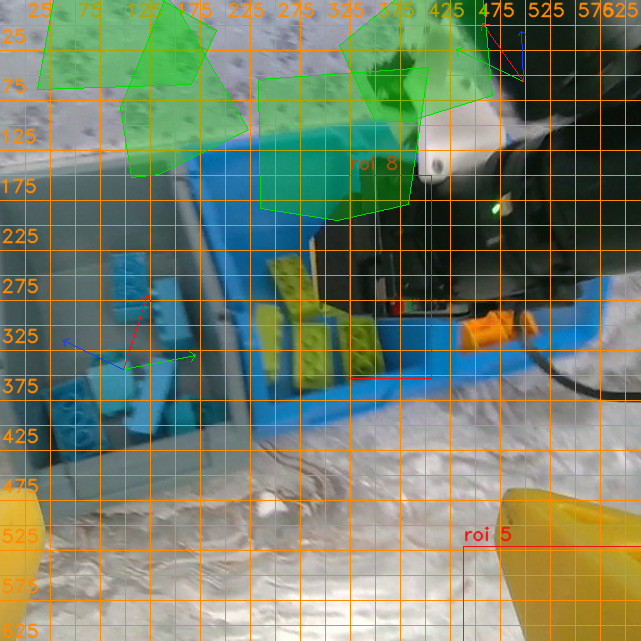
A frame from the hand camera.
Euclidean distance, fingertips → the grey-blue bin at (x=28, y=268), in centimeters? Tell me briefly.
My estimate: 42.5 cm.

